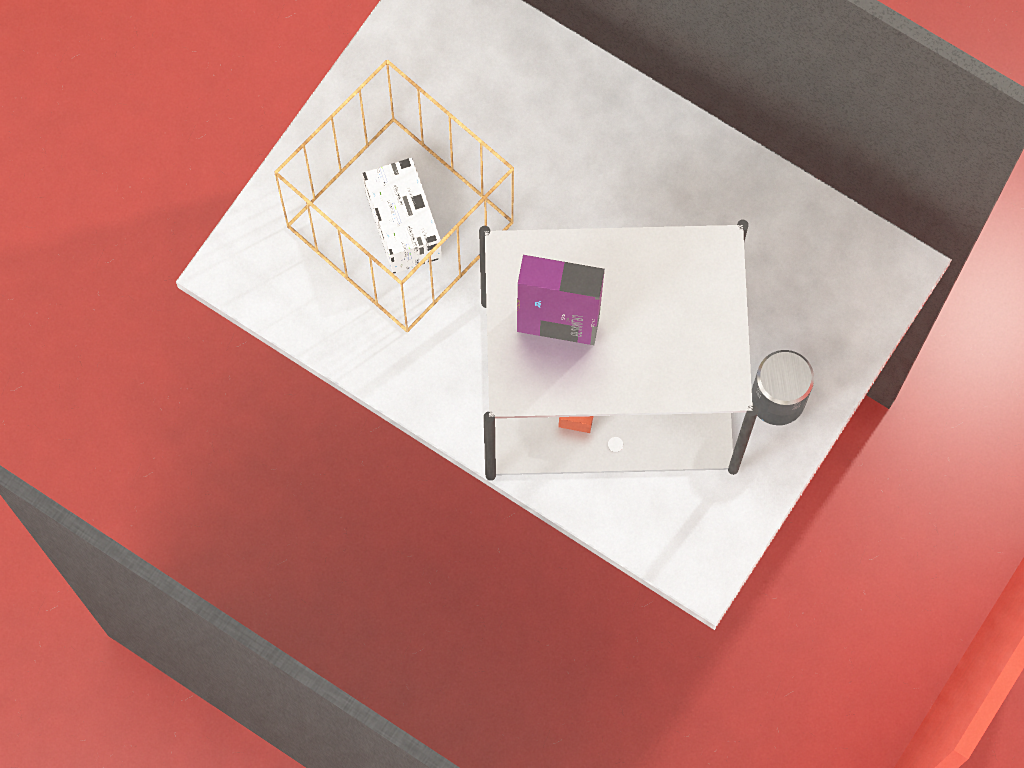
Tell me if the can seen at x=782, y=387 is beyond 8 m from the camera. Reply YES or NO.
NO
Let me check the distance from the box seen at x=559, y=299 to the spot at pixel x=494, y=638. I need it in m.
approx 1.4 m
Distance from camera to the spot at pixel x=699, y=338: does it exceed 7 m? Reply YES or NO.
NO
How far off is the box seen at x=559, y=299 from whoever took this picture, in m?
Estimated at 3.1 m.
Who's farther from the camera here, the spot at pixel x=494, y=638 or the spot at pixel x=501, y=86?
The spot at pixel x=494, y=638 sits farther back.
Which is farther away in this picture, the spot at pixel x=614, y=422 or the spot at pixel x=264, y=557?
The spot at pixel x=264, y=557 is further.
